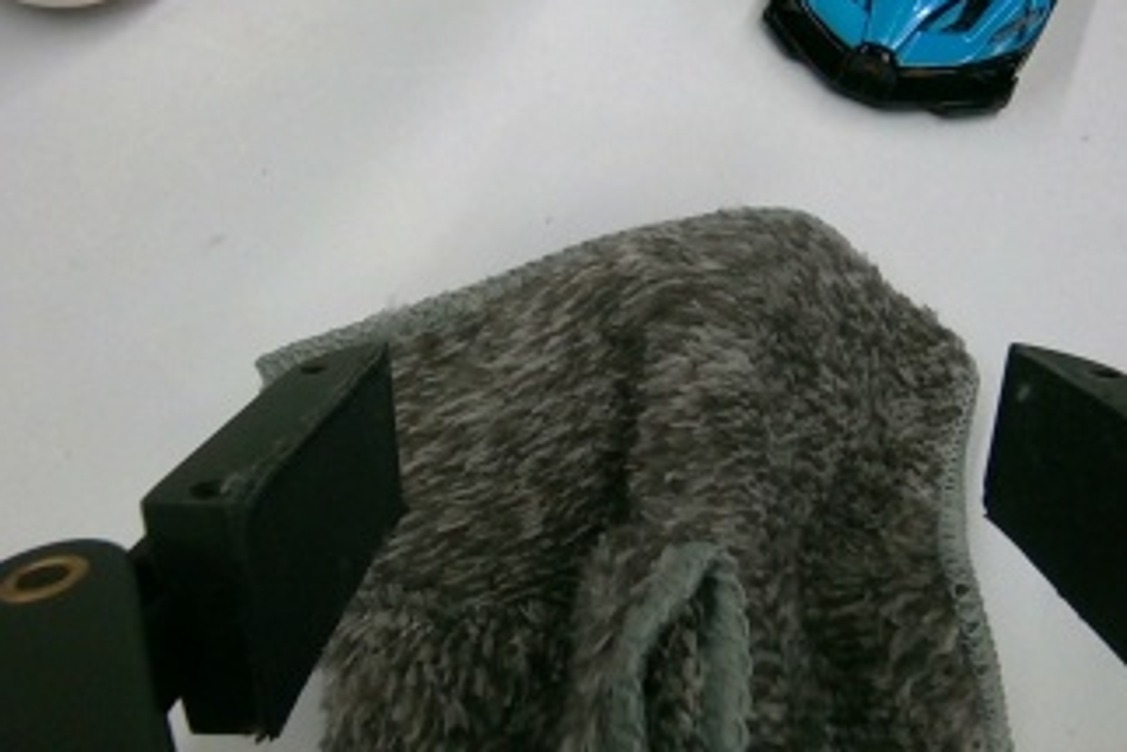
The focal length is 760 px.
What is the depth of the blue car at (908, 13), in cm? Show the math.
Physical span ≈ 6.9 cm
Edge pixels: (764, 13), (1048, 13)
Apparent span = 1048 − 764 = 284 px
Depth = focal length × physical span / apparent span = 760 × 6.9 / 284 = 18.5 cm
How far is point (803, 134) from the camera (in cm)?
19.4
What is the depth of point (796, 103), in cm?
19.8
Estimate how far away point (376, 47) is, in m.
0.209
